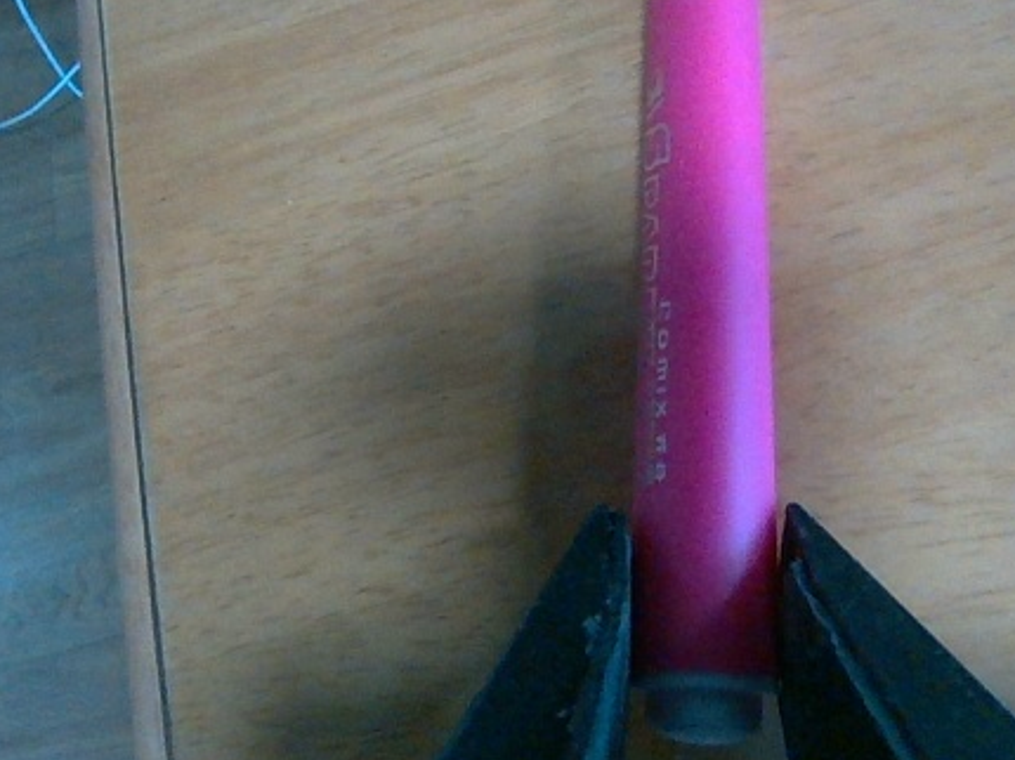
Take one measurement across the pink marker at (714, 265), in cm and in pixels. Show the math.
Physical size ≈ 1.5 cm
Opposite edges: (638, 265), (768, 265)
Size in the image = 768 - 638 = 130 px
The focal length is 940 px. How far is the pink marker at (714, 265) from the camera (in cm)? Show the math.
Distance from the camera = focal length · physical size / size in the image = 940 · 1.5 / 130 = 10.8 cm
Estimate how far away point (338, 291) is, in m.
0.128
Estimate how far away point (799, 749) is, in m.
0.090
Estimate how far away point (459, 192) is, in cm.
13.2
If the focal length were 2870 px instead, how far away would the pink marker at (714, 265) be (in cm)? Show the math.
Distance from the camera = focal length · physical size / size in the image = 2870 · 1.5 / 130 = 33.1 cm
